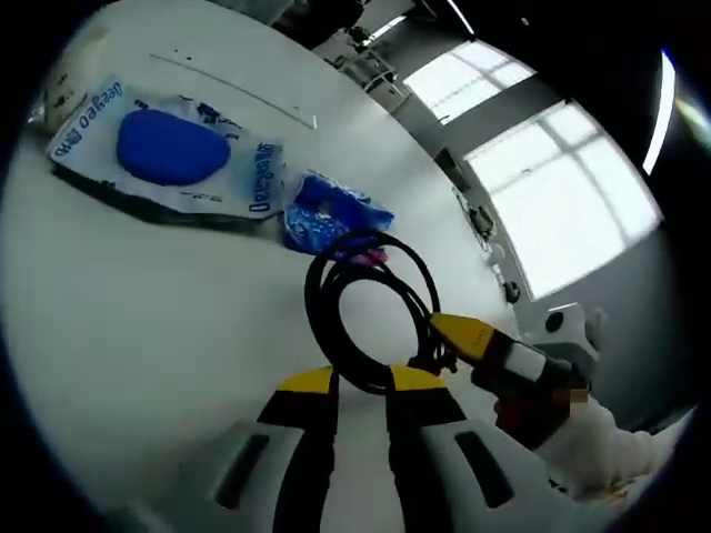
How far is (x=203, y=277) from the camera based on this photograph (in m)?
0.12

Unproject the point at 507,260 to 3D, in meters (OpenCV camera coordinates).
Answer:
(1.321, -0.033, 1.849)

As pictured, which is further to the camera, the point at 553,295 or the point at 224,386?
the point at 553,295

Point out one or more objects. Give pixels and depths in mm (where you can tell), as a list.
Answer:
- coiled black cable (372, 317)
- crumpled blue wrapper (328, 218): 229 mm
- white worktop (133, 333)

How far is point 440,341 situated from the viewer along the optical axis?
0.16 m

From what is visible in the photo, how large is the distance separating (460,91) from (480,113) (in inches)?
25.48

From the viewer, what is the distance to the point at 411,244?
1.249 feet

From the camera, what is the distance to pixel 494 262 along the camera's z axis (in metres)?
1.11

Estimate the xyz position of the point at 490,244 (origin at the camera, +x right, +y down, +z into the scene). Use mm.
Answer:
(908, -135, 1483)

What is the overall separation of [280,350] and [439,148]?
155.4cm

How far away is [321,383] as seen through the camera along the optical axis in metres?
0.09

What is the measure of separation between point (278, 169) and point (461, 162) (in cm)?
270.8

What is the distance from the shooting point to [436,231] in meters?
0.53

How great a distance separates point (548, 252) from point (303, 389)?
2297 millimetres

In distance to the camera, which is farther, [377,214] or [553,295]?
[553,295]

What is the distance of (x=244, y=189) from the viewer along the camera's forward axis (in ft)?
0.52

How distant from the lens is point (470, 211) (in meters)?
1.28

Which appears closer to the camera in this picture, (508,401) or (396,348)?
(508,401)
